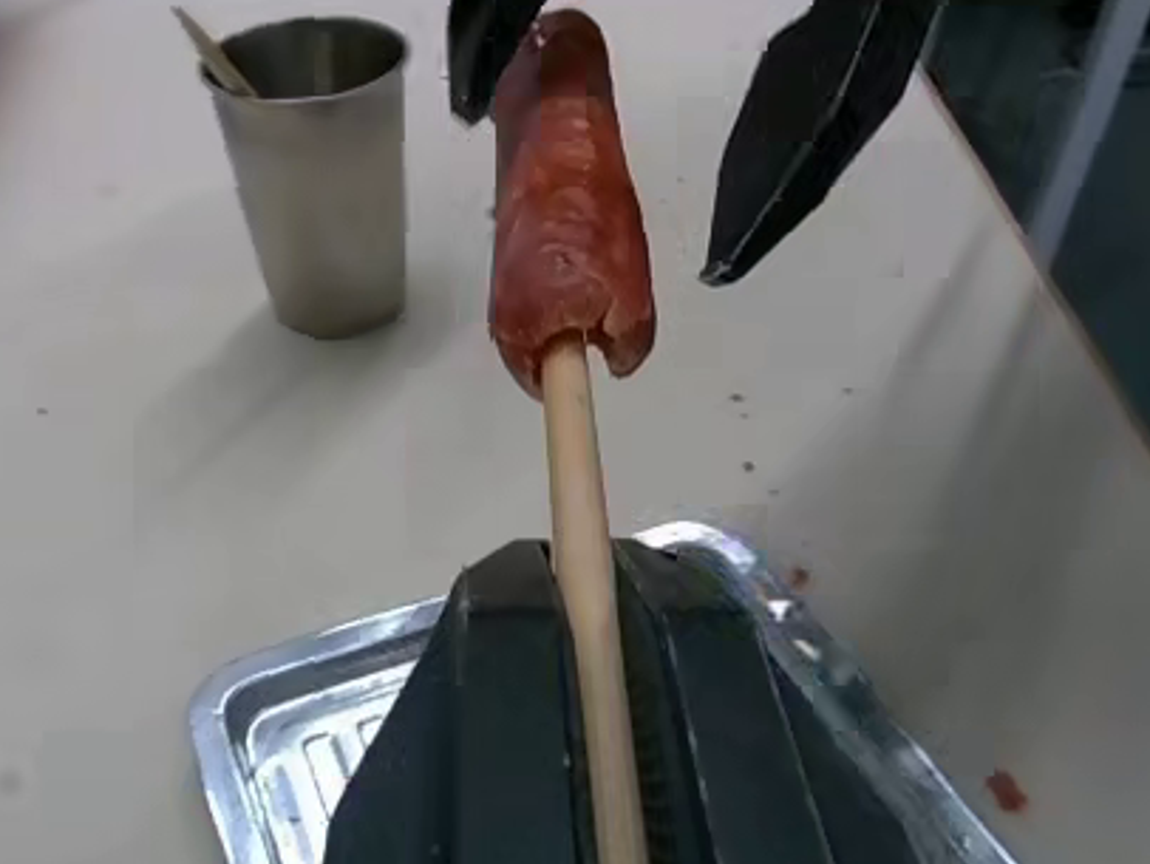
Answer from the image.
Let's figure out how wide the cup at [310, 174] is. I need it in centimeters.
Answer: roughly 5.1 cm
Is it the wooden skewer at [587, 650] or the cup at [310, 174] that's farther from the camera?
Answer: the cup
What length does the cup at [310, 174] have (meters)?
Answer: roughly 0.097 m
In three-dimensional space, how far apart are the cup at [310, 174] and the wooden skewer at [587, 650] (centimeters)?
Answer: roughly 28.0 cm
